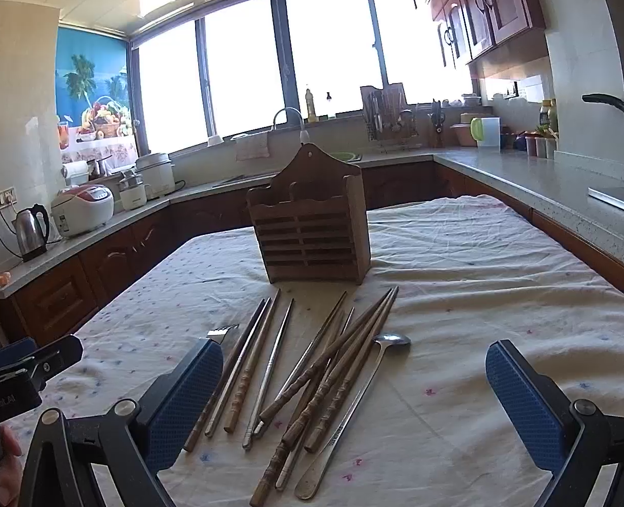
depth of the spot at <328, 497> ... 6 inches
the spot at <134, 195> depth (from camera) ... 63 inches
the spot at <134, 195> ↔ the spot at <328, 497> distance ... 73 inches
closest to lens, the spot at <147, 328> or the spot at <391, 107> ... the spot at <147, 328>
